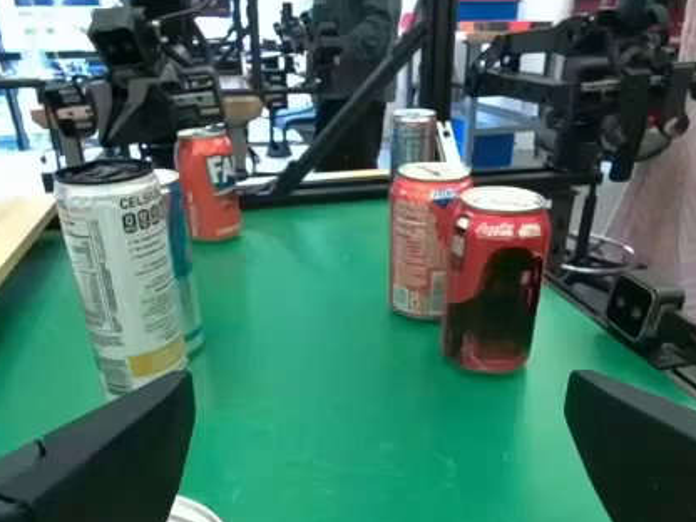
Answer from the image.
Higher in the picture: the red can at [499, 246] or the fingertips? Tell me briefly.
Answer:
The red can at [499, 246] is higher in the picture.
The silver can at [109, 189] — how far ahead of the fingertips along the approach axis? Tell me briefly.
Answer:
Around 19.4 cm to go.
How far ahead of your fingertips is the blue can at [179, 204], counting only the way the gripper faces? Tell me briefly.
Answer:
About 28.5 cm along the axis.
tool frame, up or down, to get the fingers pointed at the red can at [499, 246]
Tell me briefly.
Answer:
The gripper should go down.
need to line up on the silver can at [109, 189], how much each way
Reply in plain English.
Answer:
12.9 cm to the left and 1.3 cm up in the gripper frame.
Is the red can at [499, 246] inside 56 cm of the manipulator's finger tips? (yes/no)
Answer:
Yes.
